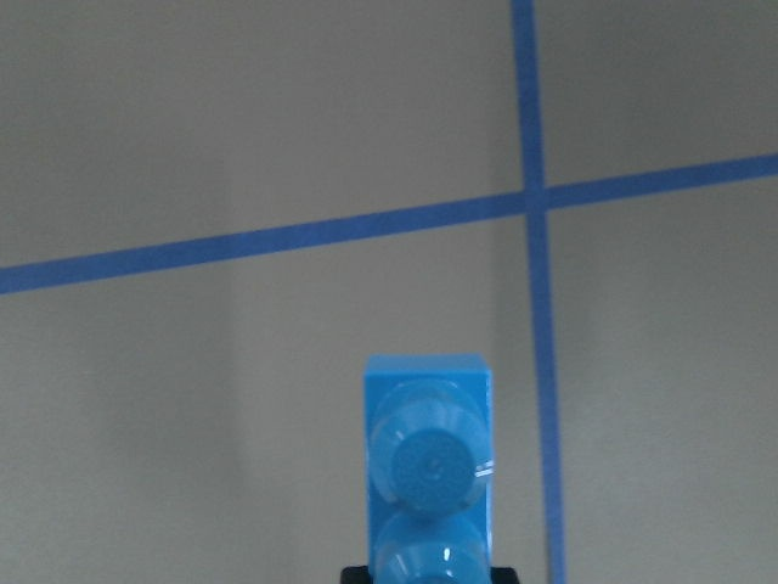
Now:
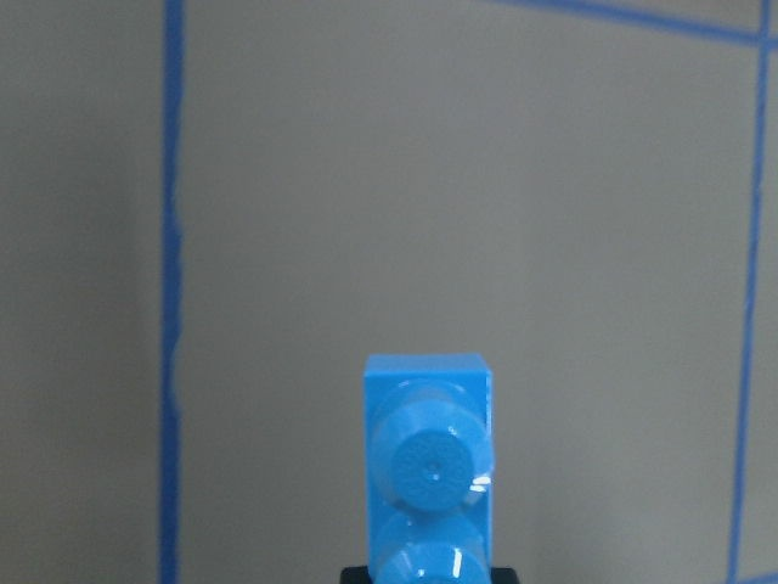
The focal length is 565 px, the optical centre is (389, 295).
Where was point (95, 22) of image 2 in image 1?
out of view
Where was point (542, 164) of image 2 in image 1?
out of view
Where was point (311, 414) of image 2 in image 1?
out of view
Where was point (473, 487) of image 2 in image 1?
moved
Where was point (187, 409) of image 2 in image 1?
out of view
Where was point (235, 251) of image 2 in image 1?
out of view
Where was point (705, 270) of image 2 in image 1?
out of view
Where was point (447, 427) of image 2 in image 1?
moved
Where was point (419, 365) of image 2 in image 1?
moved
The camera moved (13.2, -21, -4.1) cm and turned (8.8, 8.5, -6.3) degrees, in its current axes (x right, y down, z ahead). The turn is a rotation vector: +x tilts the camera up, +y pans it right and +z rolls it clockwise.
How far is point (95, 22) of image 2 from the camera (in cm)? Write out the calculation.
In image 1: out of view, so can't triangulate
Depth ≈ 27.3 cm
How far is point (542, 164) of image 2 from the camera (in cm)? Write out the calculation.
In image 1: out of view, so can't triangulate
Depth ≈ 35.5 cm
